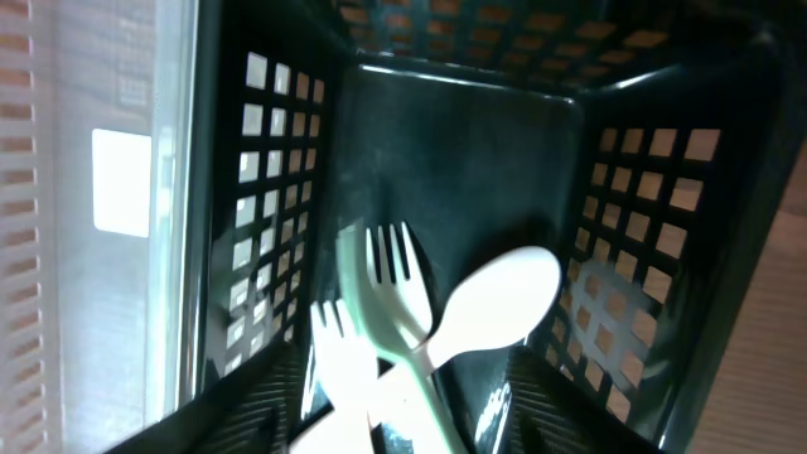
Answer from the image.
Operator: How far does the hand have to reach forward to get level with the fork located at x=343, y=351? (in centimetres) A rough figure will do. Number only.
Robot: 6
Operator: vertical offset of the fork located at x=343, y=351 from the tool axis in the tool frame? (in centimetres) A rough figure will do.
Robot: 4 down
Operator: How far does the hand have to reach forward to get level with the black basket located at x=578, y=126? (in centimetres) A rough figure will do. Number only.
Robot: 9
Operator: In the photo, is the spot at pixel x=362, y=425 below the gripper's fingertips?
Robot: yes
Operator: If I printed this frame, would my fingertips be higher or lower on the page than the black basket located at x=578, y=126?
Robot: lower
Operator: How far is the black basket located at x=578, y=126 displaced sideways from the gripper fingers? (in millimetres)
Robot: 70 to the right
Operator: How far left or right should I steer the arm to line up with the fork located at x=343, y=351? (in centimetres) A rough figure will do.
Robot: 2 to the left
